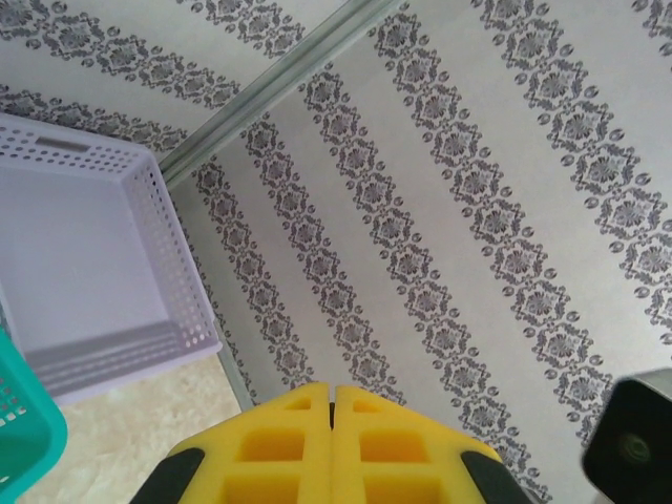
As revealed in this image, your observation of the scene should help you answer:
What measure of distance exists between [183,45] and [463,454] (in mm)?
593

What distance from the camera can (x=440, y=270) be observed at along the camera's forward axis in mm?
590

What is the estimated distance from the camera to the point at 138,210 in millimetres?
660

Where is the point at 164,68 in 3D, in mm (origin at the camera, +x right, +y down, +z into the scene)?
(-222, -252, 552)

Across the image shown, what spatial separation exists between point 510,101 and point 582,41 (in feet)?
0.320

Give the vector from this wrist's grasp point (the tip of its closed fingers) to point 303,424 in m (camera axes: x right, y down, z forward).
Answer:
(-0.005, -0.004, -0.021)

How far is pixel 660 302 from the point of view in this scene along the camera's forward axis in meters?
0.474

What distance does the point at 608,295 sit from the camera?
49.7 cm

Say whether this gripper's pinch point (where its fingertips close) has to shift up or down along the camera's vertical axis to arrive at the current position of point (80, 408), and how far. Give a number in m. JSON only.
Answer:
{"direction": "down", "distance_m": 0.145}

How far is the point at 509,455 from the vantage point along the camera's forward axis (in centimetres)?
56.6

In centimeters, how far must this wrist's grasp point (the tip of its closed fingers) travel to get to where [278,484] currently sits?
3.5

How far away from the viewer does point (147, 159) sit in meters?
0.648

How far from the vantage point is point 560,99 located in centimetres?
50.3

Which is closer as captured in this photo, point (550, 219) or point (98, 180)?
point (550, 219)

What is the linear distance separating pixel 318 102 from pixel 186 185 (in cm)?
31.2

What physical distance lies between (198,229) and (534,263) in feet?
1.889

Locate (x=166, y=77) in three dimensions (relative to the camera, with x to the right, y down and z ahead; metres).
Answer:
(-0.226, -0.248, 0.569)

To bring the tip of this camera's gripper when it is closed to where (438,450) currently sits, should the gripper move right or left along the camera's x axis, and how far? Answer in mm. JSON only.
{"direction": "right", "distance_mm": 16}

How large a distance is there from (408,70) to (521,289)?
33.9 cm

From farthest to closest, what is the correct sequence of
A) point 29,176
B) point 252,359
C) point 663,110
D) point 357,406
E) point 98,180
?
point 252,359 > point 98,180 > point 29,176 > point 663,110 > point 357,406

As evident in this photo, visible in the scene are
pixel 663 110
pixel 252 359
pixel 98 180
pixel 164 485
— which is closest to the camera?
pixel 164 485

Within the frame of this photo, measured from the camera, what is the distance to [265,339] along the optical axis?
0.737m

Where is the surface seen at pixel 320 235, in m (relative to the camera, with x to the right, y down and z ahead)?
(-0.013, -0.032, 0.671)

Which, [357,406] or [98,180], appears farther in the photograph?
[98,180]

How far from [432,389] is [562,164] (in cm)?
35.4

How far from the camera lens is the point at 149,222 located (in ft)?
2.138

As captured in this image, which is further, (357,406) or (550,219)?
(550,219)
